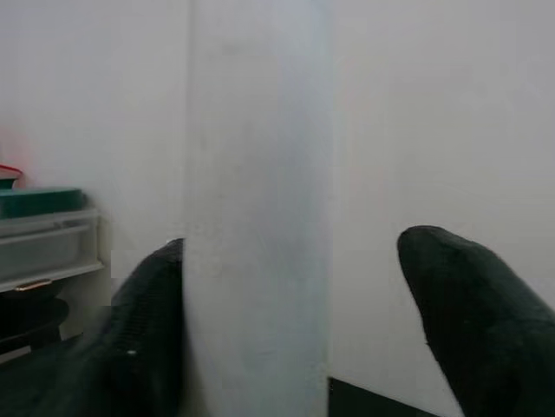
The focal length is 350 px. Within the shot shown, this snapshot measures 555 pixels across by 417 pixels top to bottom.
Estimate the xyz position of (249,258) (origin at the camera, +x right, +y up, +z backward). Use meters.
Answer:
(-0.007, -0.010, -0.070)

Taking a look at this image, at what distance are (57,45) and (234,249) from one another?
98.8 cm

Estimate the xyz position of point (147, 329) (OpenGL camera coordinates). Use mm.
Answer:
(-23, -21, -61)

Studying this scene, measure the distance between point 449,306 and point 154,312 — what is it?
0.059 meters

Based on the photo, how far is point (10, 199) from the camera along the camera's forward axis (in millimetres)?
742

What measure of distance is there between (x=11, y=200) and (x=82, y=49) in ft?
1.211

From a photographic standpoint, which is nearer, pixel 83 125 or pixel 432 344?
pixel 432 344

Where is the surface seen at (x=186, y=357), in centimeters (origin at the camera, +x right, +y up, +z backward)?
(-2.0, -3.0, -7.2)

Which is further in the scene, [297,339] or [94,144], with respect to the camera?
[94,144]

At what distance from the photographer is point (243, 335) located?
69 millimetres

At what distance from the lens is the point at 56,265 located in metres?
0.811

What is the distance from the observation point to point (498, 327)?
0.061 metres

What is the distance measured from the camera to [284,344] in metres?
0.070

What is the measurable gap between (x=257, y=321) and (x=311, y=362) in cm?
1.7

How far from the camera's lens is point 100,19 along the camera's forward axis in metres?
0.778

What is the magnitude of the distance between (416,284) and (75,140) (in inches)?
36.86

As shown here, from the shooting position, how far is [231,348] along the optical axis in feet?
0.227

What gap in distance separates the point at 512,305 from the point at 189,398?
0.206 feet

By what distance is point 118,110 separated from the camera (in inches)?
30.88

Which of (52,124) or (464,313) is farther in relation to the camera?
(52,124)

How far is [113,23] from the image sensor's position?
76.8 cm
